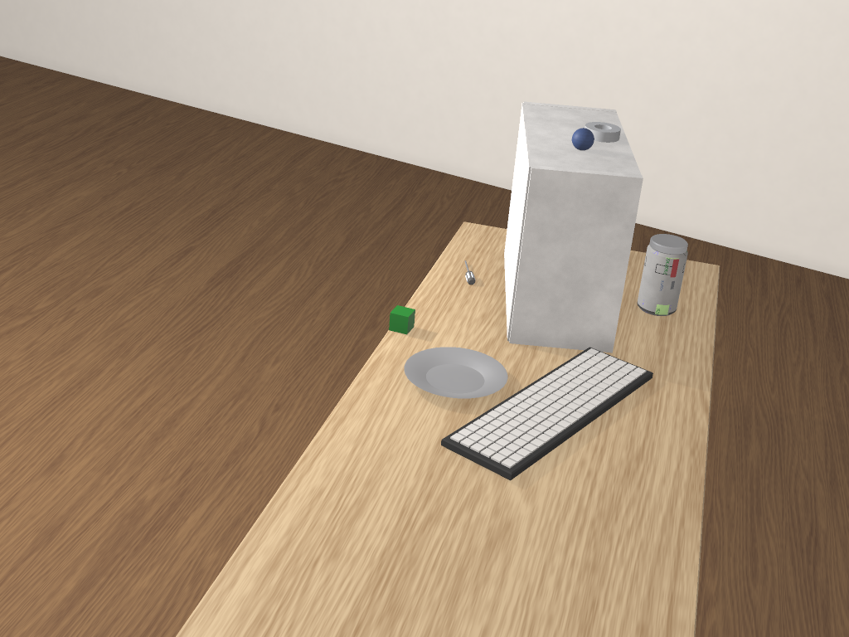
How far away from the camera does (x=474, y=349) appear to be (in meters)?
1.927

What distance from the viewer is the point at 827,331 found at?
3684mm

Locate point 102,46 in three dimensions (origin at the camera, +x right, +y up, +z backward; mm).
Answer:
(-1701, 1434, -5677)

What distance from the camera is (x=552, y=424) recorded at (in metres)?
1.687

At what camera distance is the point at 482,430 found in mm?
1654

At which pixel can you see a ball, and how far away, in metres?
(583, 138), 1.898 metres

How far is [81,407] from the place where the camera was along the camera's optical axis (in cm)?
289.5

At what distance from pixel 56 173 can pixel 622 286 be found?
127.58 inches

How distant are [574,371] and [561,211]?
10.89 inches

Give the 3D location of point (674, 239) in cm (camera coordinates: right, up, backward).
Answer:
(48.5, 15.4, -208.5)

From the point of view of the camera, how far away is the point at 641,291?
2116mm

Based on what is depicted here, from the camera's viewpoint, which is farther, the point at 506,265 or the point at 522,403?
the point at 506,265

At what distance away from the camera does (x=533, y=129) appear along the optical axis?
2018mm

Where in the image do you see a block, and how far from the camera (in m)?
(401, 319), 1.950 m

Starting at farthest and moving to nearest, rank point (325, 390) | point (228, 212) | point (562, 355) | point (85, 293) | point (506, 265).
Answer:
point (228, 212) > point (85, 293) > point (325, 390) > point (506, 265) > point (562, 355)

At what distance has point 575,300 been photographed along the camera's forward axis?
1.914 meters

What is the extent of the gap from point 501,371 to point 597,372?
0.551 feet

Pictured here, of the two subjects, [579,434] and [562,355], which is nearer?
[579,434]

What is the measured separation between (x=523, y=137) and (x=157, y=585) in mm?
1215
